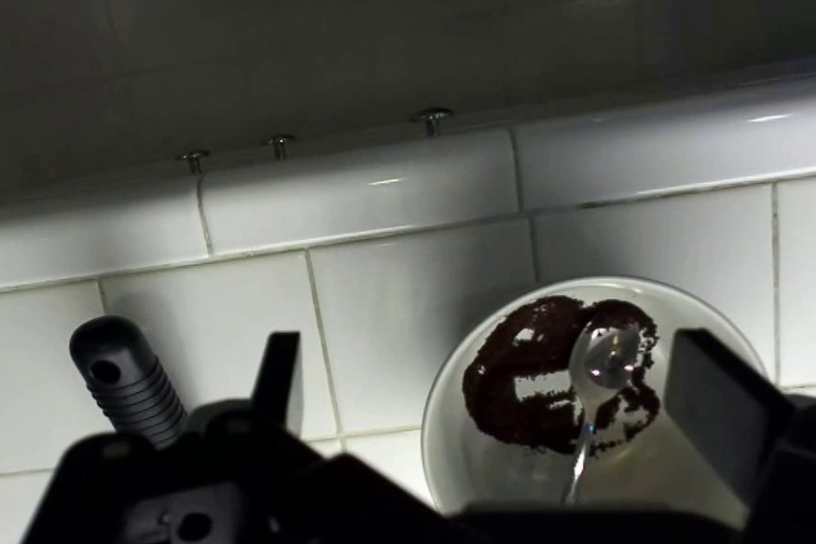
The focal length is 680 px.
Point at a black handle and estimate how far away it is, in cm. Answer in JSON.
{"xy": [115, 359], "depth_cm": 31.0}
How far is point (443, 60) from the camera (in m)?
1.231
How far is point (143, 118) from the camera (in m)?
1.306
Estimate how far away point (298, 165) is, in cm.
33.8
